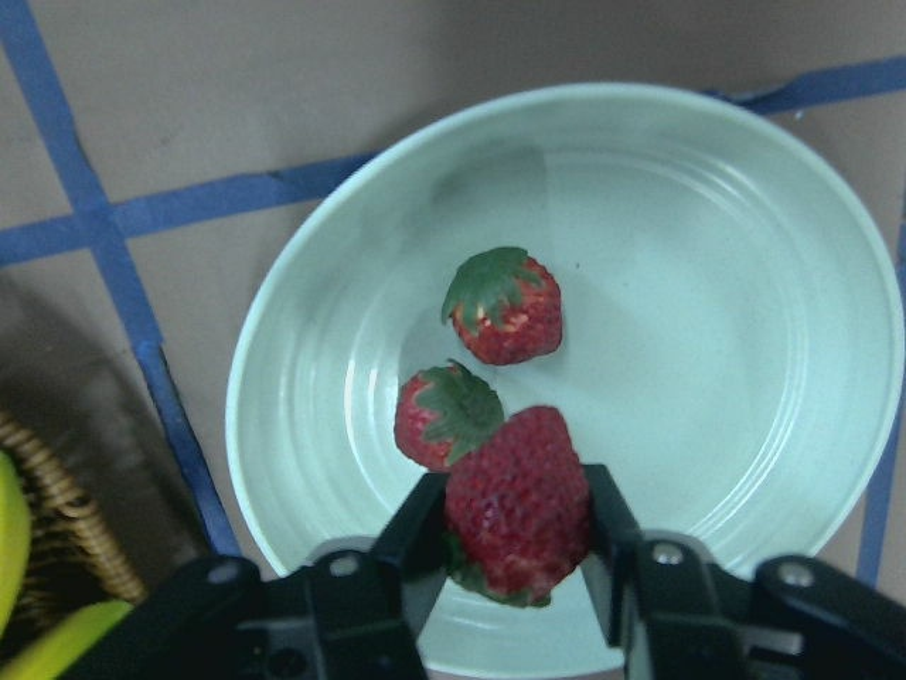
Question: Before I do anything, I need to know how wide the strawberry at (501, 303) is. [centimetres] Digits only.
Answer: 3.1

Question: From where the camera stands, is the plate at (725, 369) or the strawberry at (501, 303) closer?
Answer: strawberry

